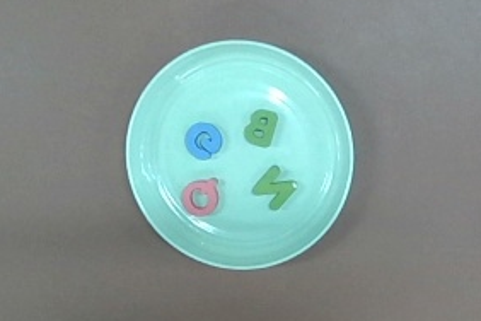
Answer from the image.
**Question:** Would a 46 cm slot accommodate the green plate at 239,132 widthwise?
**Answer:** Yes

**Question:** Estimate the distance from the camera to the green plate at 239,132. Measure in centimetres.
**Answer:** Roughly 58.7 cm

